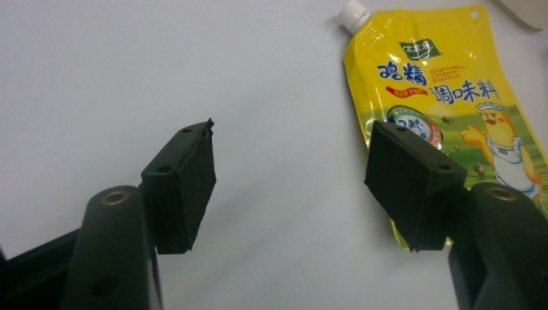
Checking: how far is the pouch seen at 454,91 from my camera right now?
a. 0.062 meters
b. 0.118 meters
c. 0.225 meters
c. 0.225 meters
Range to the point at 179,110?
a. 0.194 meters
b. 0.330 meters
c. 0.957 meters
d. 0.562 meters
a. 0.194 meters
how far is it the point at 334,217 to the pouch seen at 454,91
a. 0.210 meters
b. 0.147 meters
b. 0.147 meters
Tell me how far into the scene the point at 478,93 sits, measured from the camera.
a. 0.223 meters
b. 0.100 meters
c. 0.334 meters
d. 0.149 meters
a. 0.223 meters
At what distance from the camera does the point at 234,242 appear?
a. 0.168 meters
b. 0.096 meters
a. 0.168 meters
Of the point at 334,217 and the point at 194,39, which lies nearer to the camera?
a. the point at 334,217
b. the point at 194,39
a. the point at 334,217
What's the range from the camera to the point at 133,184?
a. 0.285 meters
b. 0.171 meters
b. 0.171 meters
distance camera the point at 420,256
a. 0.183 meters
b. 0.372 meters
a. 0.183 meters
